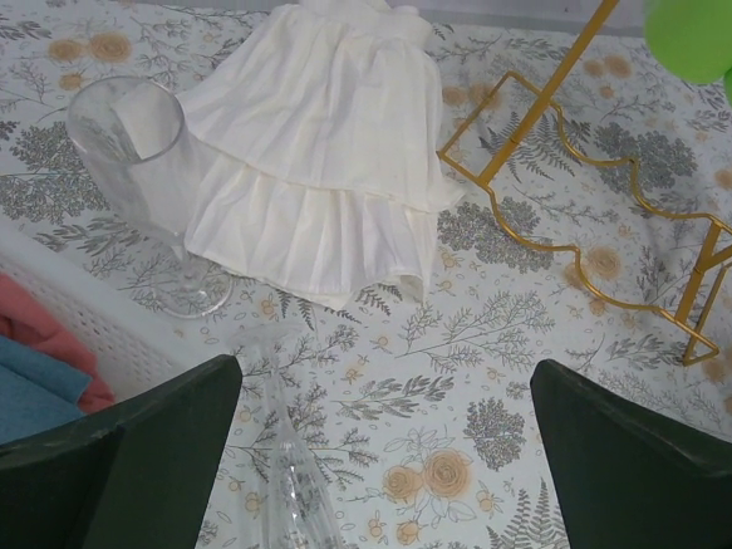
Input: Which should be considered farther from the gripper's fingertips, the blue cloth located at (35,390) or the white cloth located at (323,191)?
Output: the white cloth
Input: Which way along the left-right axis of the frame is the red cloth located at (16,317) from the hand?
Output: left
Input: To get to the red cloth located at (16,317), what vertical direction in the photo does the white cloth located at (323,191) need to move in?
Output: down
